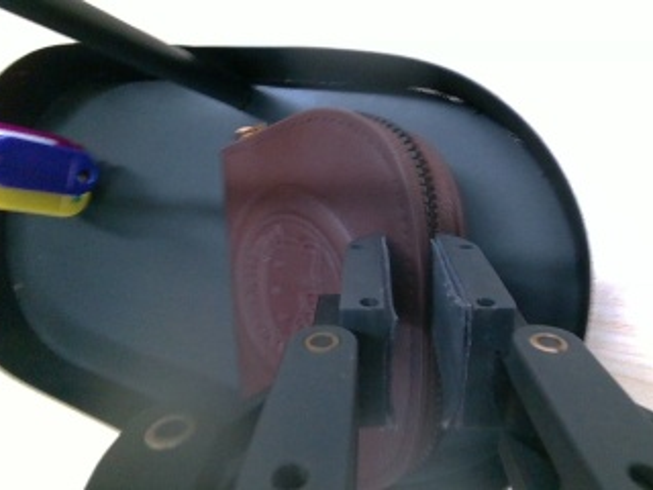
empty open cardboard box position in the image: Can't see any empty open cardboard box
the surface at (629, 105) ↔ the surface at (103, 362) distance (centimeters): 25.0
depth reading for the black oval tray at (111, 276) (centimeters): 22.8
